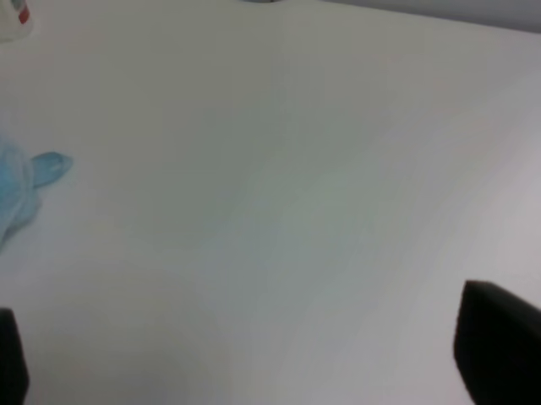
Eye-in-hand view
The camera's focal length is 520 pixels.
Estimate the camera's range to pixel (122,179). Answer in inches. About 18 inches from the camera.
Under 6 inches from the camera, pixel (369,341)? No
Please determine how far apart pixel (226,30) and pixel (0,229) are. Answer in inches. Looks like 12 inches.
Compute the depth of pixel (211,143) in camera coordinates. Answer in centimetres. Its depth is about 48 centimetres.
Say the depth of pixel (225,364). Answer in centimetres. The depth is 36 centimetres.
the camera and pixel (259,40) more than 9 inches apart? Yes
